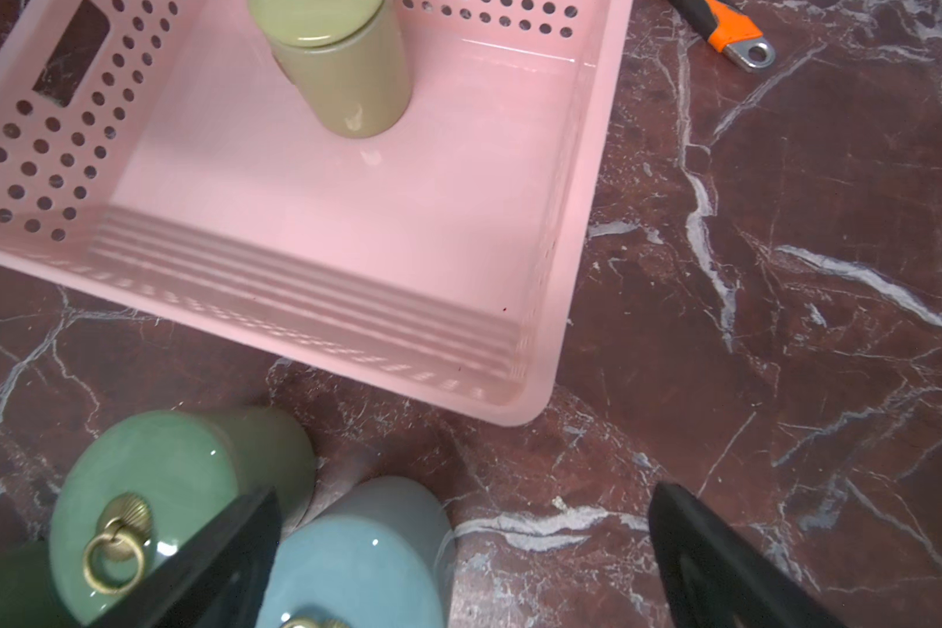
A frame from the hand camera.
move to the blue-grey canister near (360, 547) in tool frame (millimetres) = 40 to the left; 66 down; 30 forward
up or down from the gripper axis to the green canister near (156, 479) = down
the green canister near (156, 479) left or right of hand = left
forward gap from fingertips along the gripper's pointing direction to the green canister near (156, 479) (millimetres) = 45
